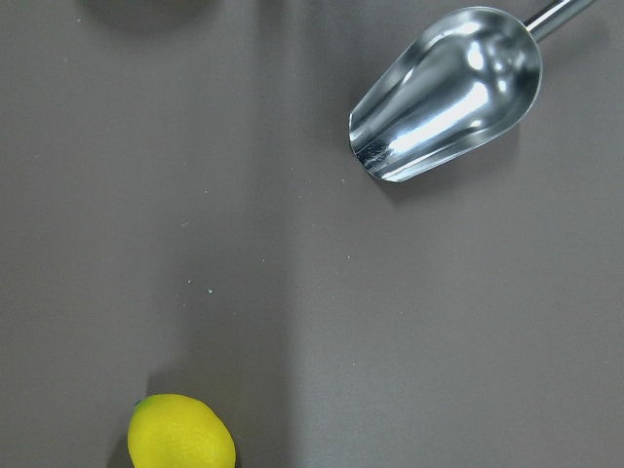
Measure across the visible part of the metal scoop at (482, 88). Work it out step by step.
Actual size: about 9.8 cm
Endpoints: (426, 29), (516, 124)
Size in pixels = sqrt((516 - 426)^2 + (124 - 29)^2) = 131 px
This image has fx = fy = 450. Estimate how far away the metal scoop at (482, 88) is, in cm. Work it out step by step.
Depth = focal length * actual size / size in pixels = 450 * 9.8 / 131 = 33.7 cm
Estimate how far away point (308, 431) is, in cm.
36.5
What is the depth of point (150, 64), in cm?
38.6
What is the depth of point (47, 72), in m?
0.39
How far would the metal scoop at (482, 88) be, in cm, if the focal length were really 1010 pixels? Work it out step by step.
Depth = focal length * actual size / size in pixels = 1010 * 9.8 / 131 = 75.6 cm
